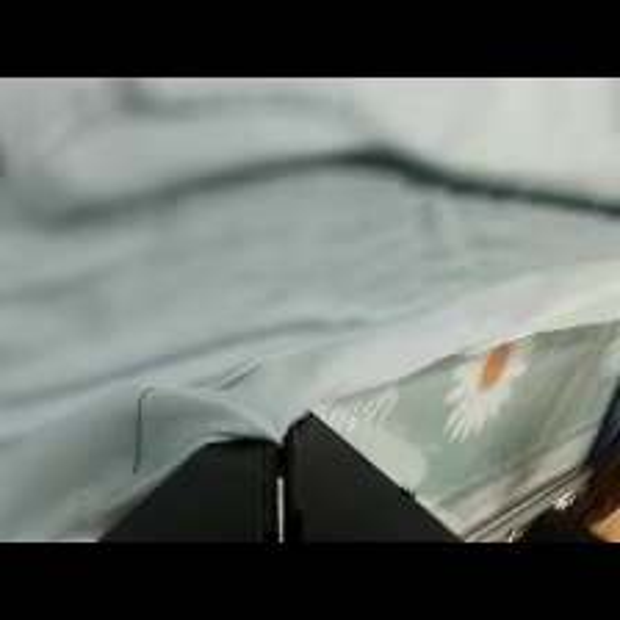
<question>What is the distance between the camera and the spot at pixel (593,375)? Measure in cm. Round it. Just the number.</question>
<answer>71</answer>
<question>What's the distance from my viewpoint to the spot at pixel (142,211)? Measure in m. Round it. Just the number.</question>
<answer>0.24</answer>
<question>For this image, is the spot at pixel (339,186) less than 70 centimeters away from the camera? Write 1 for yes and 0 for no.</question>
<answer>1</answer>
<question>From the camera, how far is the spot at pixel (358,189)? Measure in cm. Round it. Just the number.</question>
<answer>31</answer>
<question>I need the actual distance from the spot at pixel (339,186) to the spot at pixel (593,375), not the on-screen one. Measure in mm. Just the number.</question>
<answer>517</answer>
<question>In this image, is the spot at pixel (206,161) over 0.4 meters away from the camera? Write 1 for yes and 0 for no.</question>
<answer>0</answer>
